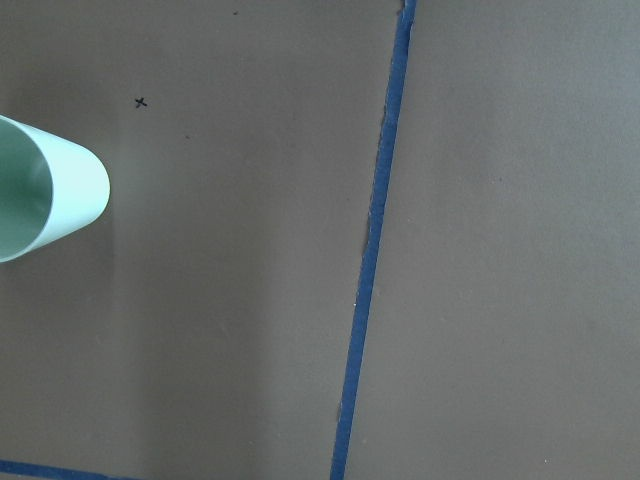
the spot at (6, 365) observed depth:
33 centimetres
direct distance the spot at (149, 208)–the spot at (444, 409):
25 centimetres
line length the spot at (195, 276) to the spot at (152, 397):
9 centimetres
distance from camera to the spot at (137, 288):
32 centimetres
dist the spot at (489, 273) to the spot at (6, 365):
34 centimetres
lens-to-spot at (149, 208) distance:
31 centimetres
